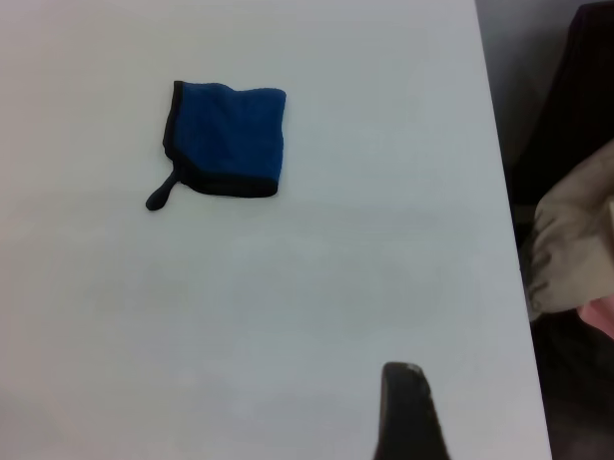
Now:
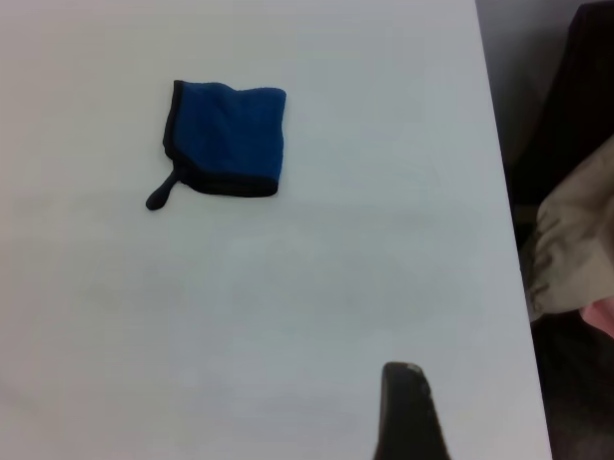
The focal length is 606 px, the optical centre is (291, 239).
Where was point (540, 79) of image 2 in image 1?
[539, 78]
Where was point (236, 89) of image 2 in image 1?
[236, 89]
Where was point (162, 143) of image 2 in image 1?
[162, 143]
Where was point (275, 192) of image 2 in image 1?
[275, 192]
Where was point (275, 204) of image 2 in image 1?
[275, 204]
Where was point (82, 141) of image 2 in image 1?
[82, 141]
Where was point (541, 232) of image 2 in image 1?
[538, 231]
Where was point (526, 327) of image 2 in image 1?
[525, 328]
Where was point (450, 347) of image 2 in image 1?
[449, 348]
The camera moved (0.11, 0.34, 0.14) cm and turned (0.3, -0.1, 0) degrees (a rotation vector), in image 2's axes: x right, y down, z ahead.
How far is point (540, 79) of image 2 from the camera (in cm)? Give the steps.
Match in image 1: (539, 78)
Lens distortion: small
Corrected for the turn = (539, 78) rotated by (-0.3, 0.1, 0) degrees = (540, 81)
Shift in y = 81 − 79 = 2 px, too small to triangulate
Depth ≈ 80.2 cm
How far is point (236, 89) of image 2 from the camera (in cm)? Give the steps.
Match in image 1: (236, 89)
Lens distortion: small
Corrected for the turn = (236, 89) rotated by (-0.3, 0.1, 0) degrees = (237, 92)
Shift in y = 92 − 89 = 3 px, too small to triangulate
Depth ≈ 59.6 cm
